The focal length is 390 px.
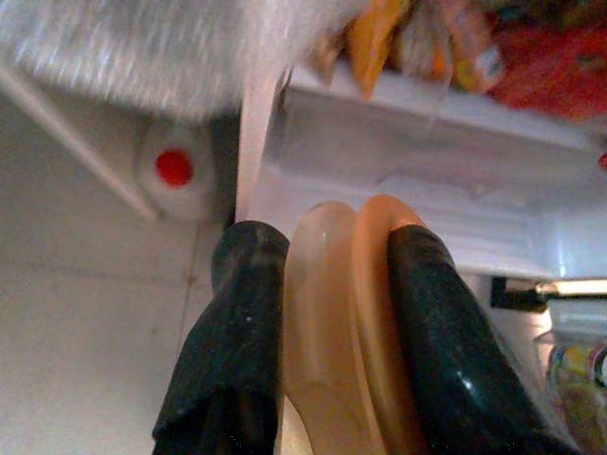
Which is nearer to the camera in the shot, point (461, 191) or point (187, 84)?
point (187, 84)

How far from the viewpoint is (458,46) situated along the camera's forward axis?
404 mm

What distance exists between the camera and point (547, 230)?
2.431ft

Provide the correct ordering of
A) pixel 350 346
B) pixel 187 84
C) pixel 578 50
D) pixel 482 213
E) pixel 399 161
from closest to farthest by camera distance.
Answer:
1. pixel 350 346
2. pixel 187 84
3. pixel 578 50
4. pixel 399 161
5. pixel 482 213

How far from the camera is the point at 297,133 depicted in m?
0.542

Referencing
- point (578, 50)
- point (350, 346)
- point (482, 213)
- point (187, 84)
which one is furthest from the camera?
point (482, 213)

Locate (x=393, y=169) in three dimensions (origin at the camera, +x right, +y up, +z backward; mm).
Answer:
(148, 93, -645)

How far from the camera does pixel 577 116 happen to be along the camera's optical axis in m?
0.439

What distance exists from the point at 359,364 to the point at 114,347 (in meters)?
0.735

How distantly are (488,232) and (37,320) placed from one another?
84.7 centimetres

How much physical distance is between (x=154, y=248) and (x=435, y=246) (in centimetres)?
71.8

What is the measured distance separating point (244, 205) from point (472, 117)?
0.998 feet

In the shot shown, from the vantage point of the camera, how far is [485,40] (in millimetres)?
382

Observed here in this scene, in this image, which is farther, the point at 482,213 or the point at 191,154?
the point at 482,213

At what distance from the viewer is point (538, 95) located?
0.433 m

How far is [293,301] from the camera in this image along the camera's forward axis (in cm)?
7.6

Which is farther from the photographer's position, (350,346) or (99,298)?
(99,298)

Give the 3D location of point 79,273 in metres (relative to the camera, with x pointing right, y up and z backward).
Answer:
(-0.408, -0.089, -0.694)

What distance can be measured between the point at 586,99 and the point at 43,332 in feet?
2.847

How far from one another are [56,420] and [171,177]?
1.544 feet

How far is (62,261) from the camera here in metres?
0.692

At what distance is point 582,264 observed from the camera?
677 millimetres

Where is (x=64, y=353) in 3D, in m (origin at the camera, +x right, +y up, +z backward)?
(-0.418, -0.224, -0.665)
